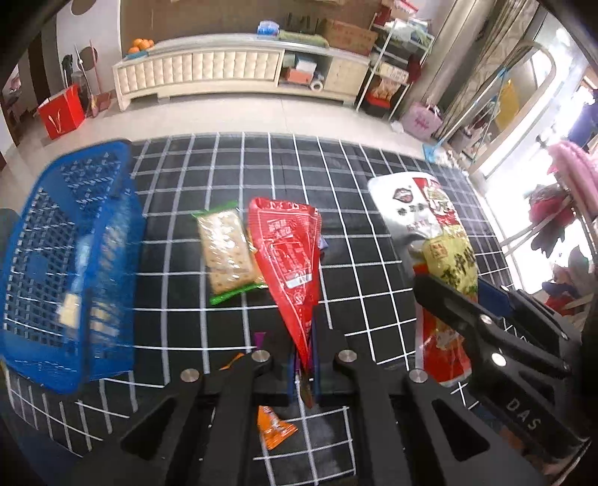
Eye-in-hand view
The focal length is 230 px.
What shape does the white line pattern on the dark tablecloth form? Squares in a grid
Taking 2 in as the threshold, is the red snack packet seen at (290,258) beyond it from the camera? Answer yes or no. Yes
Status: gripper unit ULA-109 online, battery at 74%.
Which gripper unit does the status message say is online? The gripper unit that is online is ULA-109.
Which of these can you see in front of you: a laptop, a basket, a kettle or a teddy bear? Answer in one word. Basket
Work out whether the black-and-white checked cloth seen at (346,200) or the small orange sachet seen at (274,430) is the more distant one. The black-and-white checked cloth, I'd say.
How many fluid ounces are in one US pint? 16 fluid ounces
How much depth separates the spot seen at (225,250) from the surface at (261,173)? About 3.6 in.
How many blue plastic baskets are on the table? Just one
